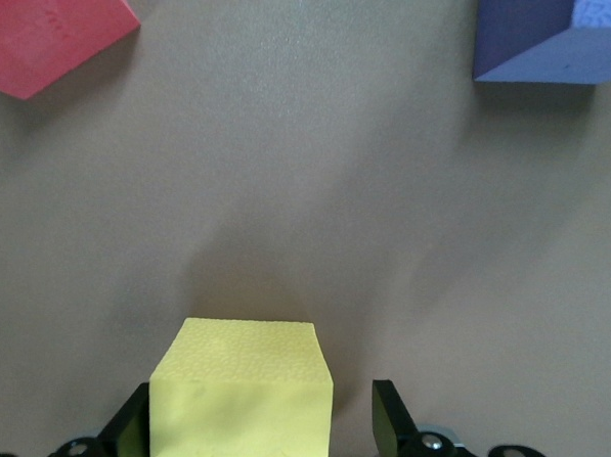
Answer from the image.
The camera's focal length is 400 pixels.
In pixel coordinates with the origin at the top-left and y increasing downward, which has the larger y value: the red block located at (35, 42) or the yellow block located at (239, 410)? the yellow block
From the viewpoint of someone standing in front of the camera but facing away from the lens, on which side, right or left, does the yellow block located at (239, 410) sit relative to the loose purple block located at (541, 42)? left
Assuming the lens faces south, is the loose purple block located at (541, 42) east or west of the yellow block located at (239, 410)? west
Suppose the photo is turned upside down. Does the yellow block located at (239, 410) end up nearer the top than the red block located at (35, 42)? yes
Splitting the image down the middle, would the right piece hold less or more of the red block located at (35, 42) than the left piece? less
